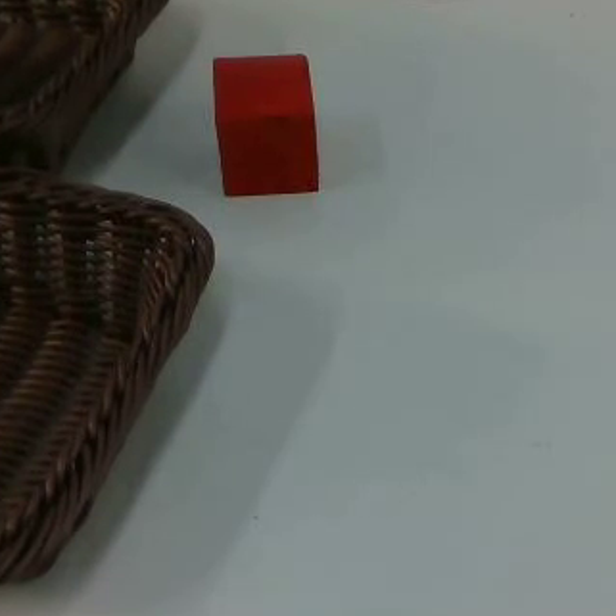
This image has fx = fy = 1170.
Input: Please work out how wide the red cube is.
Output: Somewhere near 5 cm.
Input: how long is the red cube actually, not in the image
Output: Probably 7 cm.
